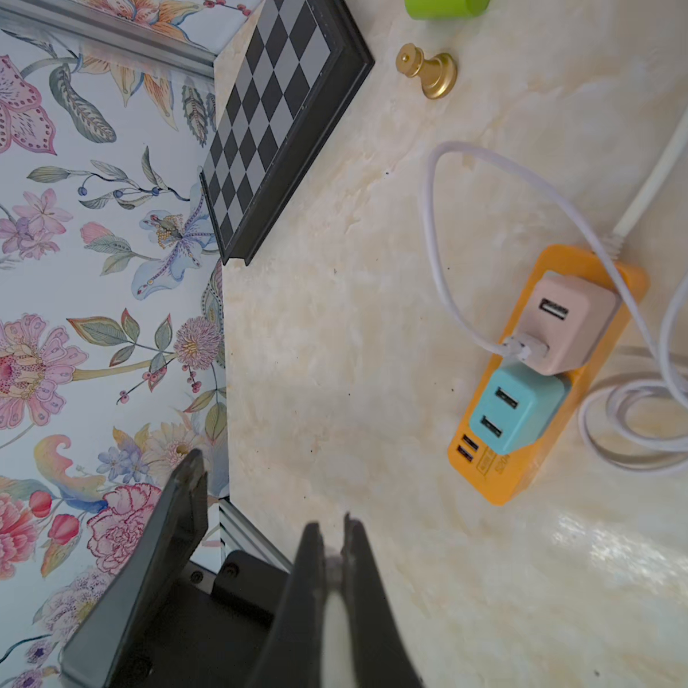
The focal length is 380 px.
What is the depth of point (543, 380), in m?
0.200
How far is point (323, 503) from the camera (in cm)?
46.6
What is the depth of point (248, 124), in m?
0.470
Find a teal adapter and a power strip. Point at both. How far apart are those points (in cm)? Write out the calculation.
Teal adapter: pixel (518, 411), depth ≈ 19.3 cm
Power strip: pixel (518, 470), depth ≈ 24.0 cm
Difference across the image ≈ 4.9 cm
Depth difference = 24.0 − 19.3 = 4.7 cm
Total distance = √(difference across the image² + depth difference²) = √(4.9² + 4.7²) = 6.8 cm
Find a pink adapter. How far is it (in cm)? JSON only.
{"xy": [569, 321], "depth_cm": 17.4}
